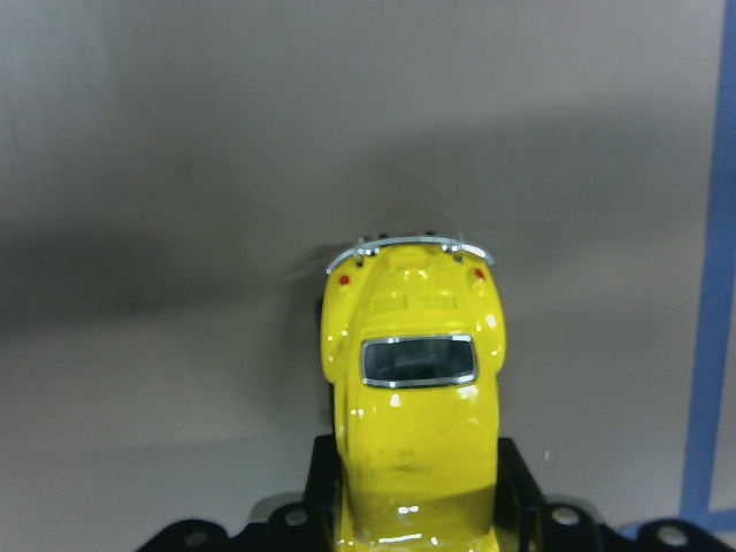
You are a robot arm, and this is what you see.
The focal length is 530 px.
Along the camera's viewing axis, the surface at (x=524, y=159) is 147 mm out.
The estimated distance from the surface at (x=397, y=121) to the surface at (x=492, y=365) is 68 mm.
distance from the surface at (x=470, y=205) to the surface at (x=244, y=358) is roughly 83 mm
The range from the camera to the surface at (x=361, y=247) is 143 mm.
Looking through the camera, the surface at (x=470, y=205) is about 151 mm away.
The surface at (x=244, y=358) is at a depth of 164 mm.
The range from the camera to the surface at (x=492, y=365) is 129 mm.
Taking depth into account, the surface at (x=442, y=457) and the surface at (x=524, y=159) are 82 mm apart.
